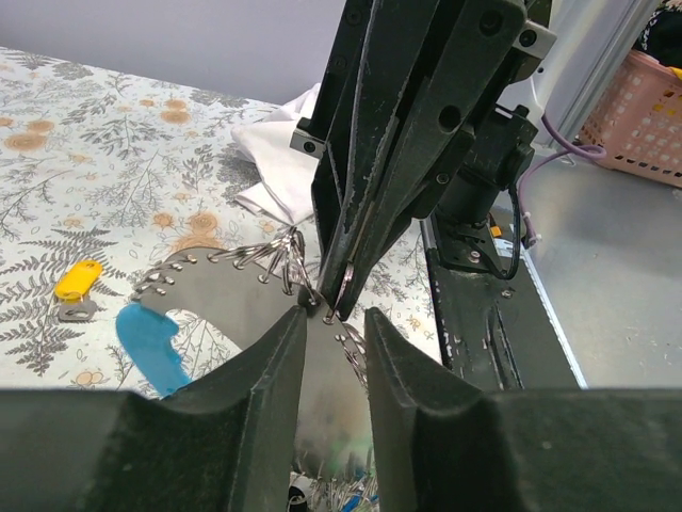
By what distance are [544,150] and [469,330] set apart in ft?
1.643

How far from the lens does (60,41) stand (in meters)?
0.672

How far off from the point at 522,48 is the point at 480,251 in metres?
0.327

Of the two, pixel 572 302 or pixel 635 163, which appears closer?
pixel 572 302

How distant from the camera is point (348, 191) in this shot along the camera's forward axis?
14.6 cm

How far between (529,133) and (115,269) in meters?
0.413

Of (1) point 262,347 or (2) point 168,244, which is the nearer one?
(1) point 262,347

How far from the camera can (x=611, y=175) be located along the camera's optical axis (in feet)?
2.388

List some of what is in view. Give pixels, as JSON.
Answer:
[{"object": "curved metal strip", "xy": [224, 293]}, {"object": "keyring", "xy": [347, 280]}]

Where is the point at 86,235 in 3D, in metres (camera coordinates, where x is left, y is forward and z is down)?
(0.239, 0.381, -0.024)

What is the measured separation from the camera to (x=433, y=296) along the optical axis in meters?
0.420

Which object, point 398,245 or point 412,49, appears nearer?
point 412,49

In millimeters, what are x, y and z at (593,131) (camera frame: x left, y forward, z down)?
(-450, 740, -234)

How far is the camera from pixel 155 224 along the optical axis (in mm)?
410

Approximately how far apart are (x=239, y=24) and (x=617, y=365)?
68.5 centimetres

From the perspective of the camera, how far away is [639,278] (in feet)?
1.660

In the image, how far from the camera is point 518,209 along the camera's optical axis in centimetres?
44.8

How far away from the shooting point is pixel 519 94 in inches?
15.73
